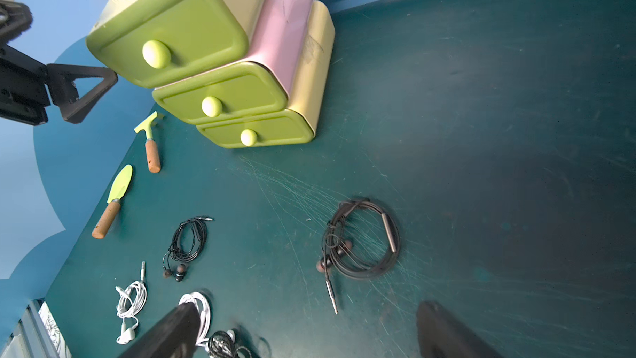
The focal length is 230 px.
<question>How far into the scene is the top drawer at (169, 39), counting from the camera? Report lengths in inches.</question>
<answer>9.1 in.</answer>
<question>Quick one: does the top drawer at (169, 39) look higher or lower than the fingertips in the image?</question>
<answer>Higher.</answer>
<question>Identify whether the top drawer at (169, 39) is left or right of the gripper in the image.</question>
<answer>Left.</answer>
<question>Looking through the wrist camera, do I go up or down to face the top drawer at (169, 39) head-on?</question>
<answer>Up.</answer>
